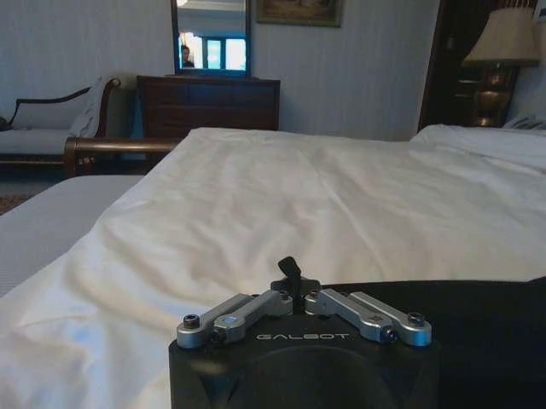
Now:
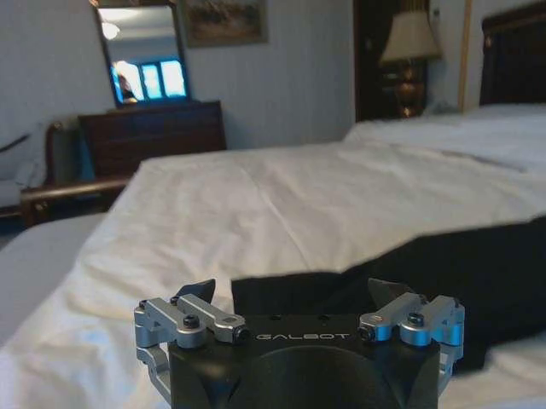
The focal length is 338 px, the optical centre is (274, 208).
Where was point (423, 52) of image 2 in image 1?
[519, 56]
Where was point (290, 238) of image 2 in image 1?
[362, 243]
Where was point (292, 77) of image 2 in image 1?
[358, 69]
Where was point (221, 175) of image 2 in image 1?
[275, 154]
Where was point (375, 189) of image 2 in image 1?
[465, 200]
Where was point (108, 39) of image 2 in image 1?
[179, 6]
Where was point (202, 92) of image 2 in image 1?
[263, 70]
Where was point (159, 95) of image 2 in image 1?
[219, 68]
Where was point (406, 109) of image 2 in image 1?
[483, 119]
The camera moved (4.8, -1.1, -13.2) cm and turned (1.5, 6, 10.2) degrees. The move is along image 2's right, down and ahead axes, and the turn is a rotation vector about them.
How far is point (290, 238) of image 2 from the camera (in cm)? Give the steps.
Match in image 1: (362, 243)
Lens distortion: small
Without the rotation = (362, 243) rotated by (-1.5, -6, -10.2) degrees = (331, 238)
Parallax in x = 331 - 290 = 41 px
Pixels from centre = 331 - 274 = 57 px
Depth = (focal length * move right - pixels from centre * move ahead) / parallax = (338 * 4.8 - 57 * (-13.2)) / 41 = (1622.4 - (-752.4)) / 41 = 2374.8 / 41 = 57.9 cm
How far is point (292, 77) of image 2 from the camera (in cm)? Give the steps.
Match in image 1: (358, 69)
Lens distortion: small
Without the rotation = (358, 69) rotated by (-1.5, -6, -10.2) degrees = (296, 72)
Parallax in y = 72 - 77 = -5 px, too small to triangulate
Estimated depth: about 354.0 cm
